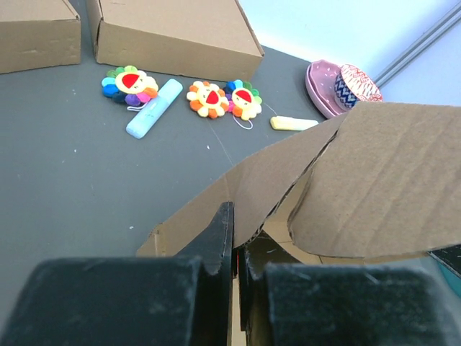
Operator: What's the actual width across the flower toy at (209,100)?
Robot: 64 mm.
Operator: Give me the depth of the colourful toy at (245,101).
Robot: 467 mm.
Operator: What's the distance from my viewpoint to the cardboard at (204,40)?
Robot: 422 mm.
